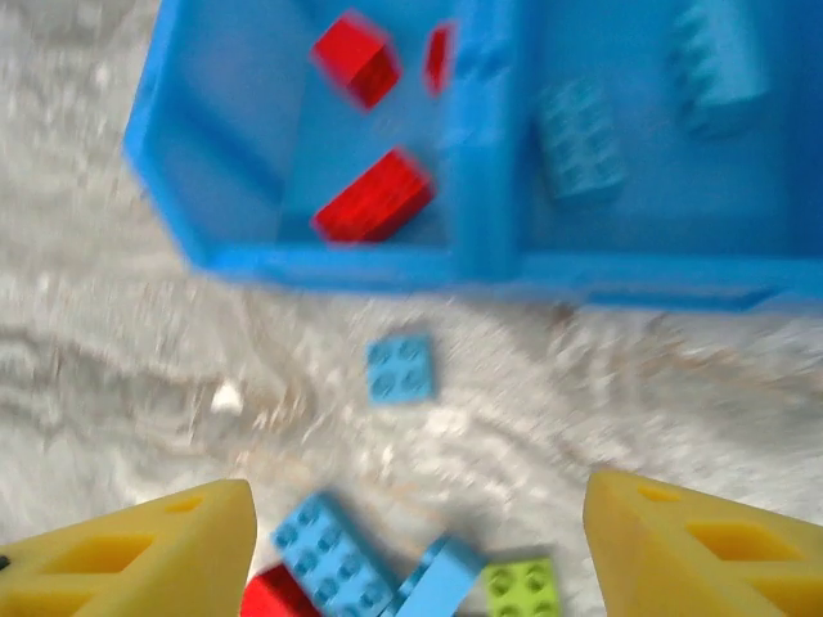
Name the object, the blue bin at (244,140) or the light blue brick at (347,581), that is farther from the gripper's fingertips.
the blue bin
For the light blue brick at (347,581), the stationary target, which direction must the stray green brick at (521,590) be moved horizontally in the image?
left
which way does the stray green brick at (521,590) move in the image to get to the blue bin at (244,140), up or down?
up
